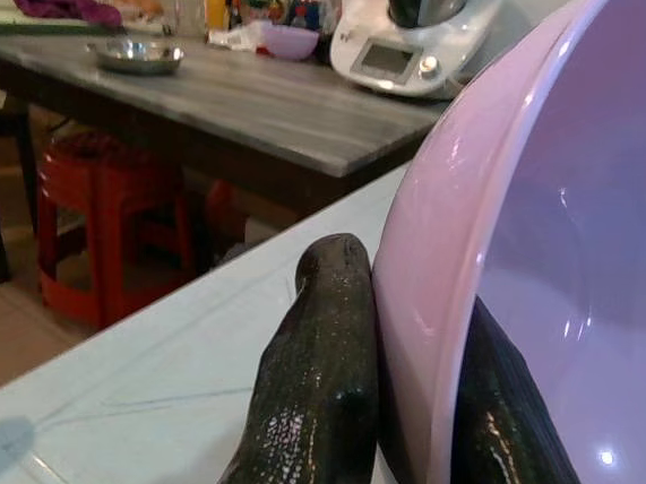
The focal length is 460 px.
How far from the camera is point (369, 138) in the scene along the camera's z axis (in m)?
0.62

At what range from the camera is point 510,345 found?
0.221 ft

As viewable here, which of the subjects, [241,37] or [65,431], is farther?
[241,37]

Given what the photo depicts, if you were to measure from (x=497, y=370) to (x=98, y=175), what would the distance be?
1.09 metres

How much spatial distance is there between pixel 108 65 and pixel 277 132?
0.38 m

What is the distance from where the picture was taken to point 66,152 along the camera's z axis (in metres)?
1.06

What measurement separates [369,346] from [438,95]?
874 millimetres

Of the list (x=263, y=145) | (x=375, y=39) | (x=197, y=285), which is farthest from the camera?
(x=375, y=39)

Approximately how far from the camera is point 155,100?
2.086 feet

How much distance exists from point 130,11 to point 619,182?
1390mm

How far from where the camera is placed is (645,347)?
5.84 inches

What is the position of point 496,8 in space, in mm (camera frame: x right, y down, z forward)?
(317, -427, 820)

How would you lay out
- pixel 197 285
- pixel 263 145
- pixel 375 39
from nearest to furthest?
pixel 197 285 < pixel 263 145 < pixel 375 39

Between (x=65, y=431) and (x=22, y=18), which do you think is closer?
(x=65, y=431)

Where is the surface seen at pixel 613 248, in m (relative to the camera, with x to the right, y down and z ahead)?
(0.093, 0.002, 0.145)

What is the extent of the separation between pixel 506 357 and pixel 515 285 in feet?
0.27

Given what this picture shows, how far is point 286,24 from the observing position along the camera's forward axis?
1188 millimetres

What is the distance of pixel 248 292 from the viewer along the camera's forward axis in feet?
0.93

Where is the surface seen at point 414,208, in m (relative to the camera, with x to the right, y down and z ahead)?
(0.014, -0.005, 0.072)

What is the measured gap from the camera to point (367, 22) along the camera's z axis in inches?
36.13

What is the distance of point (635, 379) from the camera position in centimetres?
14.7

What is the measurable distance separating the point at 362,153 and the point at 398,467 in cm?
51.4

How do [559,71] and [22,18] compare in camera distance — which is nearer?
[559,71]
